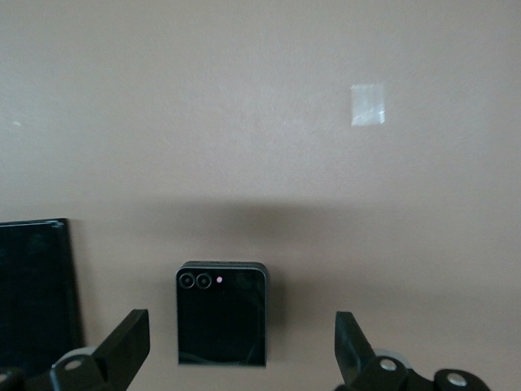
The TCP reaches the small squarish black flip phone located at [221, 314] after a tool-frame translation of 2.2 centimeters left, 3.3 centimeters down and 7.7 centimeters forward.
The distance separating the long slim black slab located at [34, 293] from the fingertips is 20.6 centimeters.
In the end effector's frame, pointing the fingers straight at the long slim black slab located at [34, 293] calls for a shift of 18.1 centimeters left and 2.5 centimeters down.
